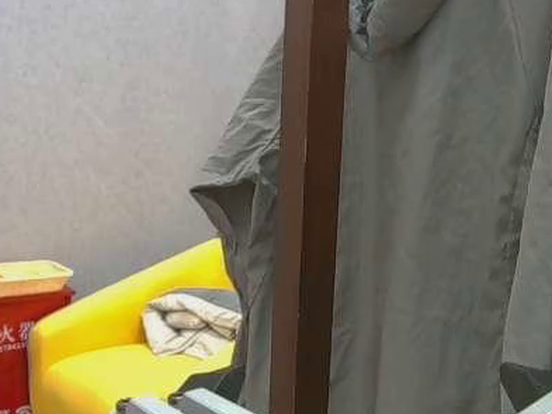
(1) Which is further off, point column 9, row 31 or point column 306, row 121?
Solution: It's point column 9, row 31.
(2) Estimate depth: point column 38, row 156. Use centimeters.
Solution: 201 cm, roughly.
(3) Compute the norm of the vector from point column 547, row 350 to point column 17, row 118. Use centimeters.
Solution: About 196 cm, straight-line.
